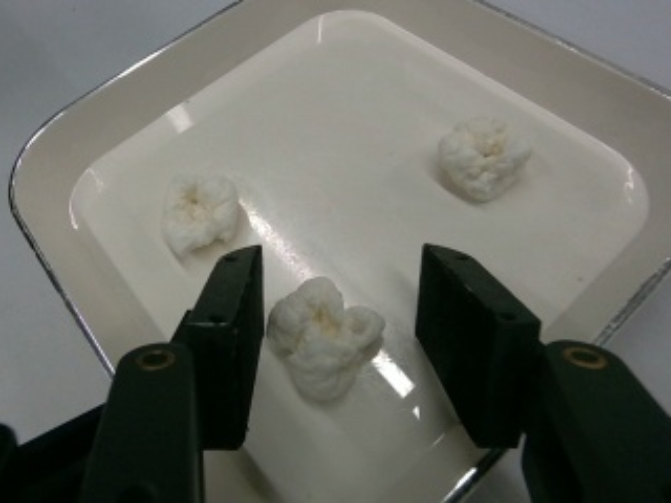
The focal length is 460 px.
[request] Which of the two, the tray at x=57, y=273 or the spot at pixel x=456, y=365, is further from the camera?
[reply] The tray at x=57, y=273.
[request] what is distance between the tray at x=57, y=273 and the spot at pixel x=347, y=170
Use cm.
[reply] ~8.5 centimetres.
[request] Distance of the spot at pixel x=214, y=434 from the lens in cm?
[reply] ~6.9 centimetres.
